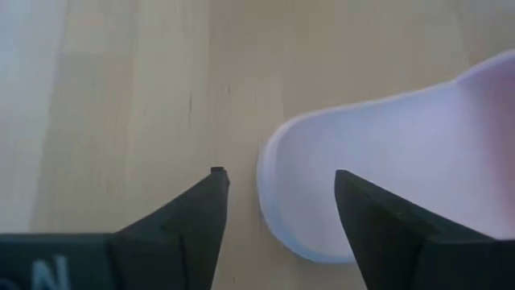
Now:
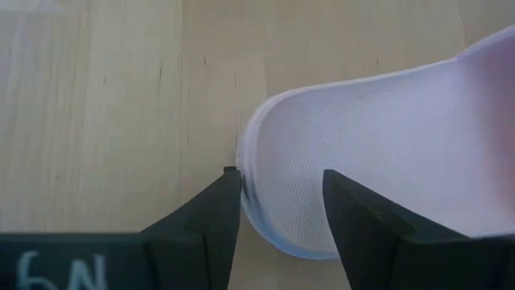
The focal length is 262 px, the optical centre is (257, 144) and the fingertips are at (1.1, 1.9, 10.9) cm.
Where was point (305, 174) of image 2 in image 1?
[320, 183]
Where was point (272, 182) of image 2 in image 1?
[289, 194]
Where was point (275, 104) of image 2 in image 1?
[292, 124]
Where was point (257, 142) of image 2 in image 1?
[277, 156]
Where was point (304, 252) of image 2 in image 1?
[321, 256]
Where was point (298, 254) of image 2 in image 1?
[315, 259]
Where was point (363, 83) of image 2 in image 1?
[370, 105]
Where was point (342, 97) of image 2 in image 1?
[350, 119]
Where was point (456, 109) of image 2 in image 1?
[458, 127]
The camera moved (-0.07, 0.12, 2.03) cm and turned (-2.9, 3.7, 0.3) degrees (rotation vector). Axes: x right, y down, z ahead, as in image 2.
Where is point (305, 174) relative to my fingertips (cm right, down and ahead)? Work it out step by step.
Same point in image 1: (320, 183)
Lens distortion: small
With the camera's turn undone = (320, 183) rotated by (2.9, -3.7, -0.3) degrees = (302, 169)
Parallax in y = 169 - 174 = -5 px, too small to triangulate
Estimated depth: about 11.9 cm
Right of the camera = (x - centre x) * depth / focal length = (305 - 257) * 11.9 / 262 = 2.2 cm
Down from the camera = (y - centre y) * depth / focal length = (174 - 144) * 11.9 / 262 = 1.4 cm
From the fingertips = (right, down, depth) - fingertips = (2.2, 1.4, 11.9) - (1.1, 1.9, 10.9) = (1.1, -0.5, 1.0) cm
Would closing now pinch that exact spot? maybe
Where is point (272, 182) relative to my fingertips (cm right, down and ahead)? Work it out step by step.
Same point in image 1: (289, 194)
Lens distortion: small
With the camera's turn undone = (289, 194) rotated by (2.9, -3.7, -0.3) degrees = (272, 180)
Parallax in y = 180 - 182 = -2 px, too small to triangulate
Estimated depth: about 11.4 cm
Right of the camera = (x - centre x) * depth / focal length = (272 - 257) * 11.4 / 262 = 0.7 cm
Down from the camera = (y - centre y) * depth / focal length = (182 - 144) * 11.4 / 262 = 1.7 cm
From the fingertips = (right, down, depth) - fingertips = (0.7, 1.7, 11.4) - (1.1, 1.9, 10.9) = (-0.4, -0.2, 0.5) cm
Would closing now pinch that exact spot? maybe
